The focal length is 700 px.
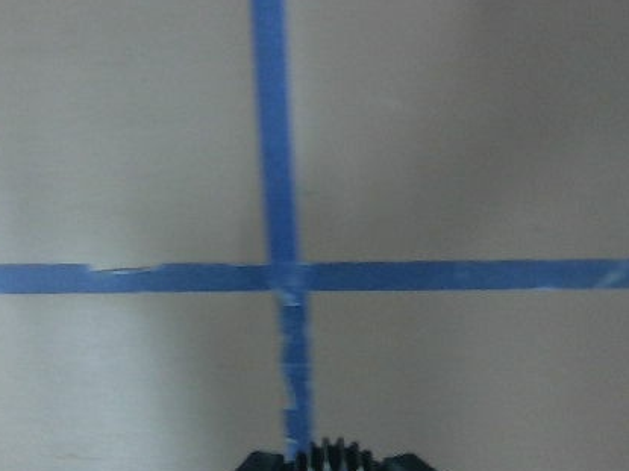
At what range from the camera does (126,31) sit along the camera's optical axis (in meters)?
0.207

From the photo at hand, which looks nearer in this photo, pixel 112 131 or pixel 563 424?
pixel 112 131

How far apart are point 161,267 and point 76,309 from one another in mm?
32

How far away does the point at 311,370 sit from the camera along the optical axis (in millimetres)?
238

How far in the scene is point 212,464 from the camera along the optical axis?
245mm

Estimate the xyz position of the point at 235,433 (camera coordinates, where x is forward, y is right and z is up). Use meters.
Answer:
(0.243, -0.027, -0.069)

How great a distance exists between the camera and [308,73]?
21.2 cm

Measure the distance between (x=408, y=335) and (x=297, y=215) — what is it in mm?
55

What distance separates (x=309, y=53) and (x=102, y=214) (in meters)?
0.082

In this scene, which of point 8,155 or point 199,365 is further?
point 199,365

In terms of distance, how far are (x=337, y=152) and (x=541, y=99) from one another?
0.064 meters

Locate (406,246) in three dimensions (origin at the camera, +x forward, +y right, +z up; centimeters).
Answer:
(22.8, 3.0, -0.3)

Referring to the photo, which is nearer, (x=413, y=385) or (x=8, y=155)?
(x=8, y=155)

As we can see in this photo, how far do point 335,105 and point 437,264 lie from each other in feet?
0.200

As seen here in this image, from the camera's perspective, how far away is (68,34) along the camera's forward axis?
20.6 centimetres

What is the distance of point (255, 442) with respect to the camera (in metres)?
0.244

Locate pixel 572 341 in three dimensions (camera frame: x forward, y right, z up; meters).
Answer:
(0.238, 0.085, -0.035)

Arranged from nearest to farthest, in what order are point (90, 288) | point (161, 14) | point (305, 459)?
point (305, 459), point (161, 14), point (90, 288)

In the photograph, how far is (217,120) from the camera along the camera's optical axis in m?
0.215

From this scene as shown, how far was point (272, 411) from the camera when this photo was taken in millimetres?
241

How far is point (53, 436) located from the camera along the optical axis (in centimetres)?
24.1

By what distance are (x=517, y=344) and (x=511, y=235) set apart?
0.038 meters

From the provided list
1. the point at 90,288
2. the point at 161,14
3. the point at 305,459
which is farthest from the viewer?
the point at 90,288
